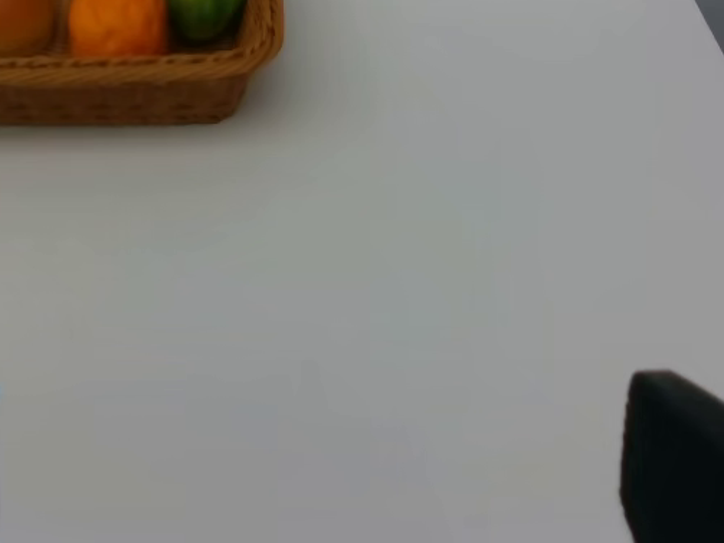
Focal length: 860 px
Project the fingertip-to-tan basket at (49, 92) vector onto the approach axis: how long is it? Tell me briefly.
0.386 metres ahead.

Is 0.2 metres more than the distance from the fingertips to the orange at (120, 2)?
No

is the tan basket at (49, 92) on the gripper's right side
No

